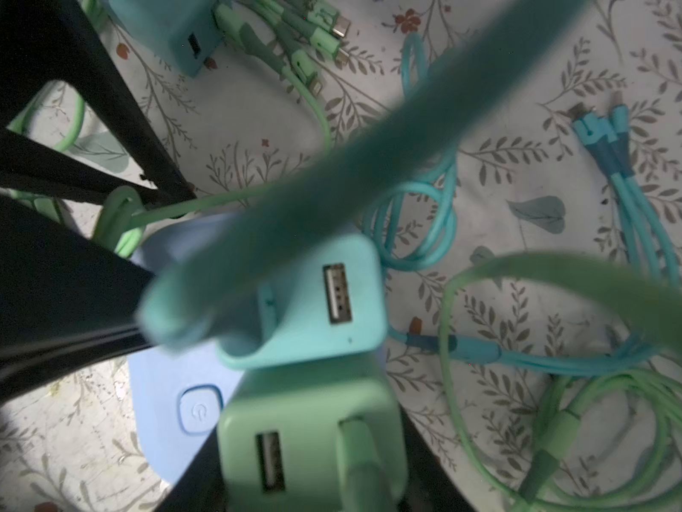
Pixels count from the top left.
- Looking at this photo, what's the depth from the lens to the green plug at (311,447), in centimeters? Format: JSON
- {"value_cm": 6.1}
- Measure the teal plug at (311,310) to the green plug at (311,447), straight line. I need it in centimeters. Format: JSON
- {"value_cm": 2.7}
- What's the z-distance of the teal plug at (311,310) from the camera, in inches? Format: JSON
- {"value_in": 2.6}
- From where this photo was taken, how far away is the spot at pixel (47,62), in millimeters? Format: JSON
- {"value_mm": 65}
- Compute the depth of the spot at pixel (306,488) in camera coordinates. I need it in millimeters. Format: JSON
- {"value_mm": 62}
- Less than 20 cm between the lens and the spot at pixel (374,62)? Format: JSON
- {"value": true}
